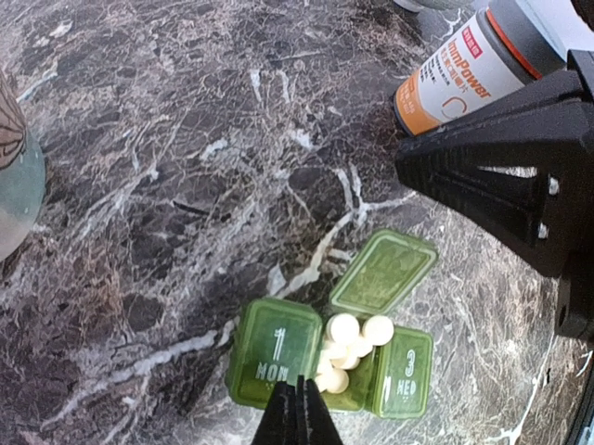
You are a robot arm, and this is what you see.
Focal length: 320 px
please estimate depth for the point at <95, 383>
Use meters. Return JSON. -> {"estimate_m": 0.103}
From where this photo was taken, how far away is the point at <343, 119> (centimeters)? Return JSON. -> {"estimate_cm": 17.6}
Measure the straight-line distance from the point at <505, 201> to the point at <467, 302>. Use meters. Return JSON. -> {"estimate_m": 0.092}
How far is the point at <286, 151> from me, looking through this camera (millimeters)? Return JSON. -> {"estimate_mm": 158}
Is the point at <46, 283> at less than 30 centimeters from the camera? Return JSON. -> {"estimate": true}
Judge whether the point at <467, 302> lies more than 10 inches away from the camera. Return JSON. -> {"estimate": false}
